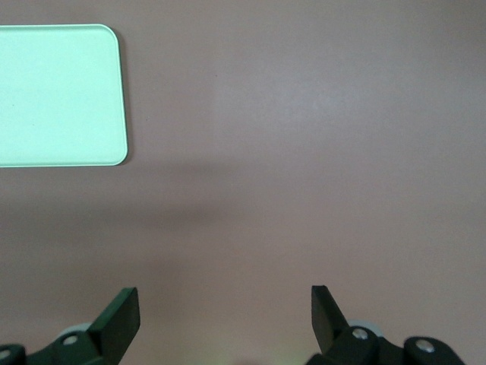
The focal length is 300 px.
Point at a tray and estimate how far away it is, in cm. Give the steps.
Position in the image: (63, 113)
Opposite edges: (61, 25), (63, 165)
Size in the image = sqrt((63 - 61)**2 + (165 - 25)**2) = 140 px
True size ~ 26.6 cm
Depth = focal length * true size / size in the image = 300 * 26.6 / 140 = 57.0 cm
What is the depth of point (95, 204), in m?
0.613
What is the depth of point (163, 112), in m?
0.575
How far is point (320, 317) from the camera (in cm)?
13.1
